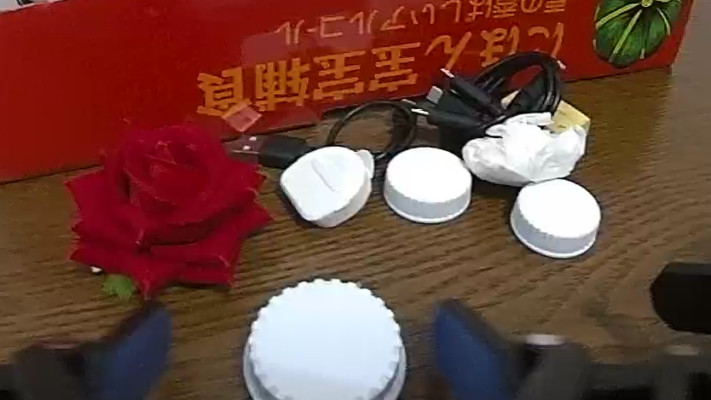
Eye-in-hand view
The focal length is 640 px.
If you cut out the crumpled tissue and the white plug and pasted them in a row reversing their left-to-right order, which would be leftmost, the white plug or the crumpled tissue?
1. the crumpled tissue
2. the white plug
1

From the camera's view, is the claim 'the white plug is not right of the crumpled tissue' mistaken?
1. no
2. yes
1

